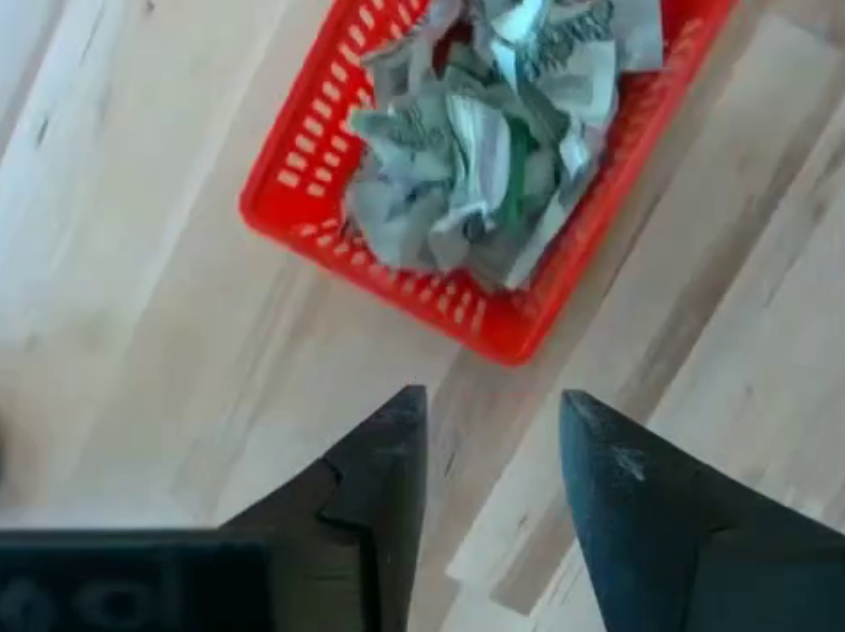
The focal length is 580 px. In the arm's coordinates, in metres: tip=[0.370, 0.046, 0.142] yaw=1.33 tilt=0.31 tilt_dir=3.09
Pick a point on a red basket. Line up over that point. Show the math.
Red basket: pixel (498, 323)
Spot straight below the gripper: (495, 365)
Gap right in the picture ~ 0.002 m
Gap up in the picture ~ 0.014 m
Picture right, in the arm's axes = (cos(yaw), sin(yaw)) = (cos(1.33), sin(1.33)) = (0.238, 0.971)
Picture up, in the arm's axes = (-sin(yaw), cos(yaw)) = (-0.971, 0.238)
Move = gap right * picture right + gap up * picture up = 0.002 * (0.238, 0.971) + 0.014 * (-0.971, 0.238) = (-0.013, 0.005) m
Target = tip + move = (0.370, 0.046) + (-0.013, 0.005) = (0.357, 0.051) m
Length of the move = sqrt((-0.013)**2 + 0.005**2) = 0.014 m
Lined up before moving (within 0.02 m)? 0.014 < 0.02, so yes
